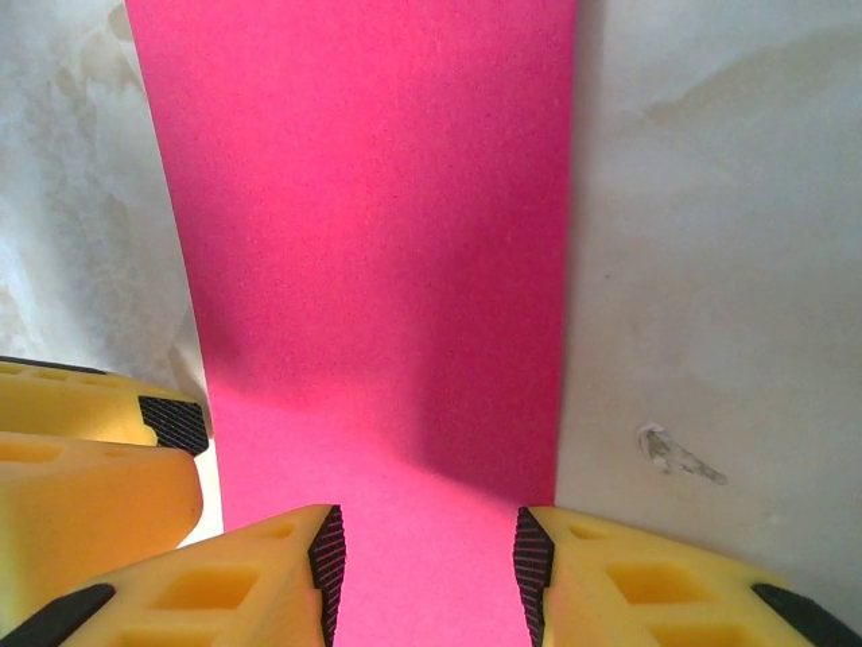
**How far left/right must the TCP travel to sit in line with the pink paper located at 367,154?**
left: 0.011 metres

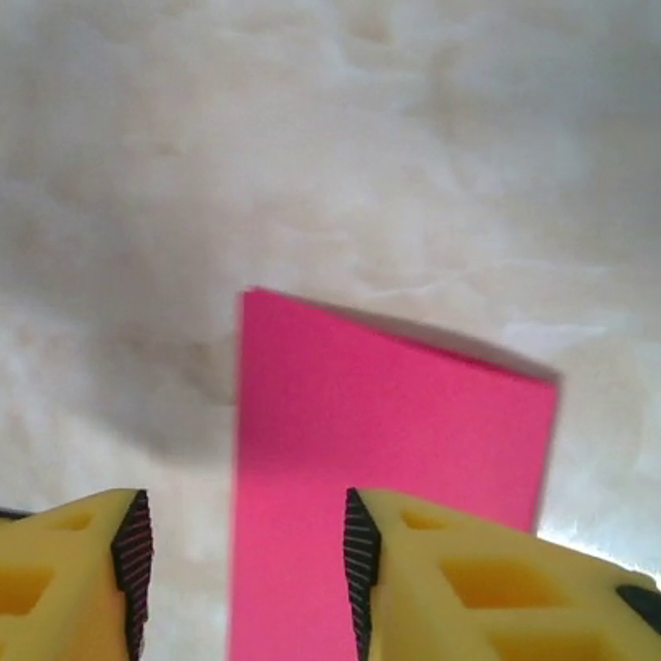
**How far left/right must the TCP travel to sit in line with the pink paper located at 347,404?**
right: 0.028 metres

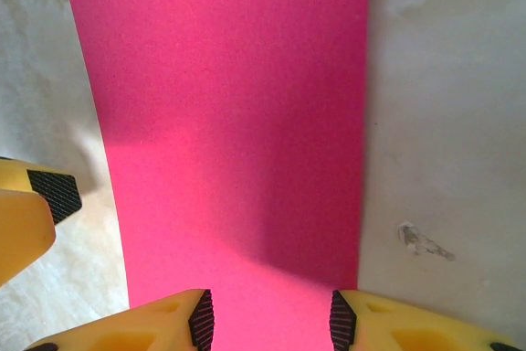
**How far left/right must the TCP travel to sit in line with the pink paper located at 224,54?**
left: 0.012 metres

